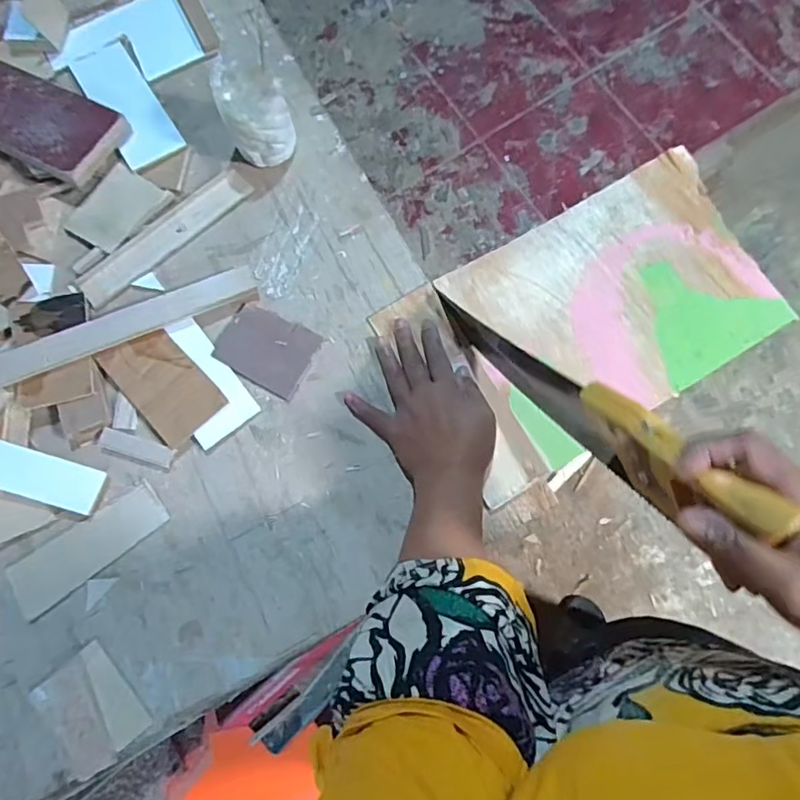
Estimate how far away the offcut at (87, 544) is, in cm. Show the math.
Edge pixels: (15, 599), (161, 500)
Real span ≈ 16.6 cm
Span in pixels = √((161 − 15)² + (599 − 500)²) = 176 px
Focal length ≈ 560 px
Depth = focal length × real span ÷ span in pixels = 560 × 16.6 ÷ 176 = 52.8 cm
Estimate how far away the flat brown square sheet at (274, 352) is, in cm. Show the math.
Edge pixels: (226, 325), (307, 370)
Real span ≈ 9.2 cm
Span in pixels = √((307 − 226)² + (370 − 325)²) = 93 px
Depth = focal length × real span ÷ span in pixels = 560 × 9.2 ÷ 93 = 55.4 cm
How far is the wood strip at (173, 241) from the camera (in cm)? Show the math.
Edge pixels: (84, 297), (244, 179)
Real span ≈ 21.0 cm
Span in pixels = √((244 − 84)² + (297 − 179)²) = 199 px
Depth = focal length × real span ÷ span in pixels = 560 × 21.0 ÷ 199 = 59.1 cm
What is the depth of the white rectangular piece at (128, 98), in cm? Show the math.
Edge pixels: (94, 51), (162, 160)
Real span ≈ 14.4 cm
Span in pixels = √((162 − 94)² + (160 − 51)²) = 128 px
Depth = focal length × real span ÷ span in pixels = 560 × 14.4 ÷ 128 = 63.0 cm
